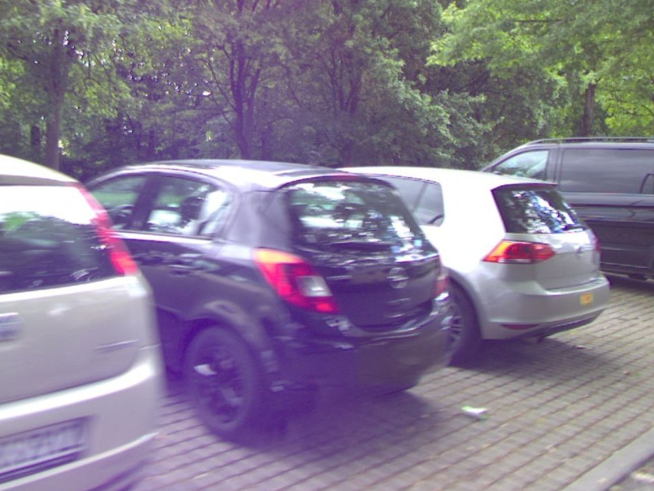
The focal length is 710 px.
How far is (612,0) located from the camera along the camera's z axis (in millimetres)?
11645

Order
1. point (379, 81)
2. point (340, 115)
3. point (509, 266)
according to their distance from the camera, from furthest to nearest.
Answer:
point (340, 115)
point (379, 81)
point (509, 266)

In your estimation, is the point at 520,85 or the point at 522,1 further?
the point at 520,85

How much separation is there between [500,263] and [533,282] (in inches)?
9.6

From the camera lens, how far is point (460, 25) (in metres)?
14.6

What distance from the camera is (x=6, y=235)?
8.76 feet

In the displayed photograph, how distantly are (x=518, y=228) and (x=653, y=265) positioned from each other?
16.1 ft

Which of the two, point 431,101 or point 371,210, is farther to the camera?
point 431,101

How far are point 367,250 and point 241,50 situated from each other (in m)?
21.4

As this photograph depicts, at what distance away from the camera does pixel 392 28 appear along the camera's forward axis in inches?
892

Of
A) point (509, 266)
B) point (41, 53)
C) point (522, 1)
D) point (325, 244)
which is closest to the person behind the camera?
point (325, 244)

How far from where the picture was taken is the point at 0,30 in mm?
16540

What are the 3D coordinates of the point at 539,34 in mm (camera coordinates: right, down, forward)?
(3400, -3354, 12301)

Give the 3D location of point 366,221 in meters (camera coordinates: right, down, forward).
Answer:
(0.25, -0.16, 4.99)

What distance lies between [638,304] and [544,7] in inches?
234

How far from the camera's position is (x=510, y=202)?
557cm

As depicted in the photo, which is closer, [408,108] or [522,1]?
[522,1]

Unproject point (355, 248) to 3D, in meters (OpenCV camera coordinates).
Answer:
(0.13, 0.01, 3.89)

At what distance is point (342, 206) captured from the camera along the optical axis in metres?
4.56

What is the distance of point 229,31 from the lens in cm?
1973

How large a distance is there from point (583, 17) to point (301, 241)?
9.55 meters

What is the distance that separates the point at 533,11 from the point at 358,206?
10879 millimetres

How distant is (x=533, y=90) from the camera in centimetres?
2508
